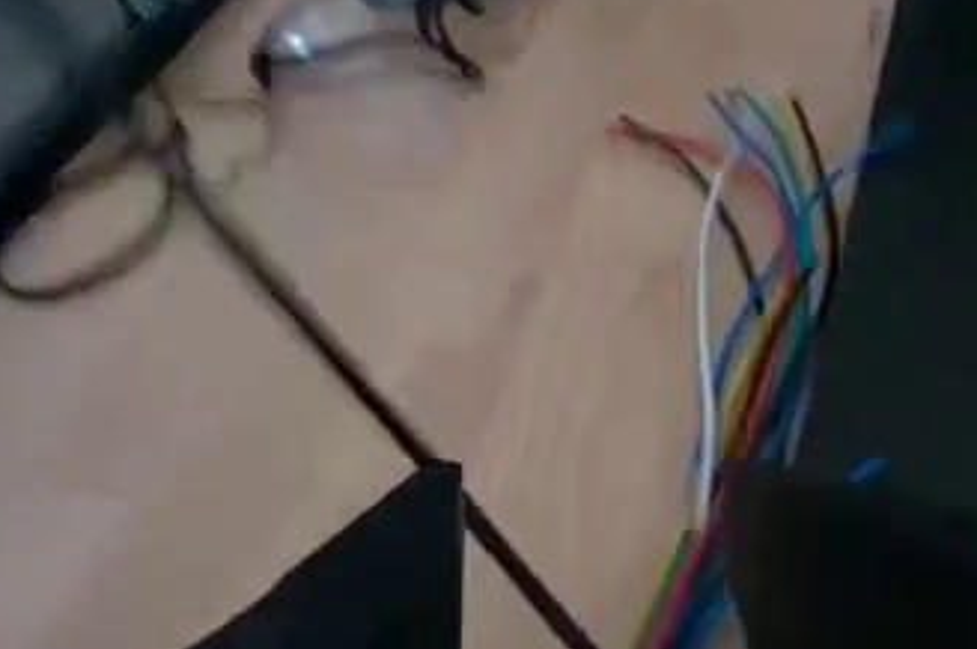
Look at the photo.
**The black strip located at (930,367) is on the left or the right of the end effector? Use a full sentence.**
From the hand's current position, the black strip located at (930,367) is to the right.

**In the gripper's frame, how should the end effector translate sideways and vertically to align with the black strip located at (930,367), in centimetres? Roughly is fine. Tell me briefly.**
Shift 9 cm to the right and 3 cm down.

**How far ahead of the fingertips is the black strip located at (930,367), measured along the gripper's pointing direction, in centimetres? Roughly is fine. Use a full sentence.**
The axial distance from the jaws to the black strip located at (930,367) is 12 cm.

